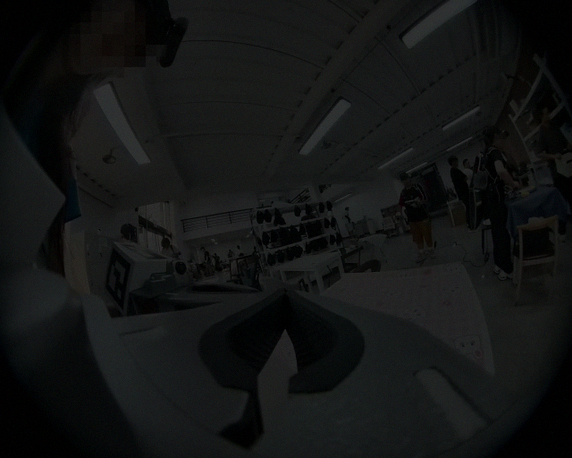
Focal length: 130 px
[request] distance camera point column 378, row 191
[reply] I'd say 4.36 meters.
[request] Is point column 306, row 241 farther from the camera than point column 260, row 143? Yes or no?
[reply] Yes
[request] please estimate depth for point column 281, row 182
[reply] I'd estimate 3.49 meters.
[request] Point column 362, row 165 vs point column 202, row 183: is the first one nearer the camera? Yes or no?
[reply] No
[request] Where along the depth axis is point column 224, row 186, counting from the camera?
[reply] 2.93 meters, roughly.
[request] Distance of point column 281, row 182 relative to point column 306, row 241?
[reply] Straight line: 1.72 meters.
